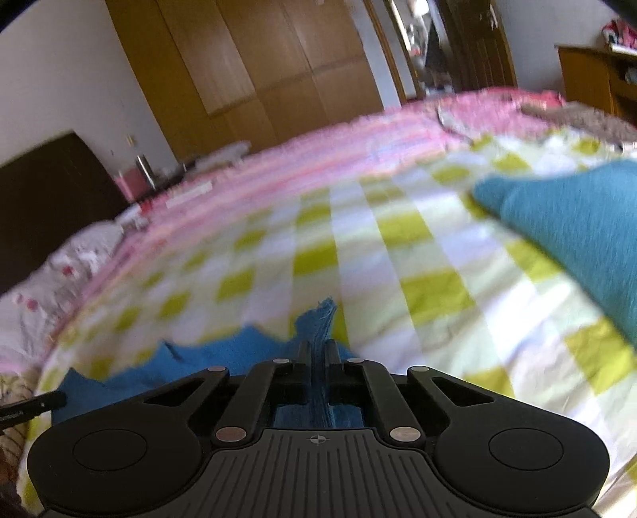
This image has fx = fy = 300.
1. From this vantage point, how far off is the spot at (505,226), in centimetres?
26.9 centimetres
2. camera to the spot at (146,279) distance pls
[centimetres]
52.9 centimetres
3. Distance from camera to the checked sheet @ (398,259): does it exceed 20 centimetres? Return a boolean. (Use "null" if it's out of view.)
true
